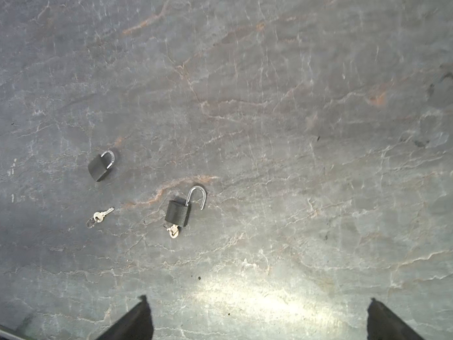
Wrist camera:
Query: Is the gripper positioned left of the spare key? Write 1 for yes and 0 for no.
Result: 0
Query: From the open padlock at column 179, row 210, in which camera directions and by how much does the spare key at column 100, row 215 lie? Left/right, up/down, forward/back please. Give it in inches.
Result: left: 5.9 inches / down: 0.4 inches / forward: 2.0 inches
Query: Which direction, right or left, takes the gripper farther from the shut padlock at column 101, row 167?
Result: right
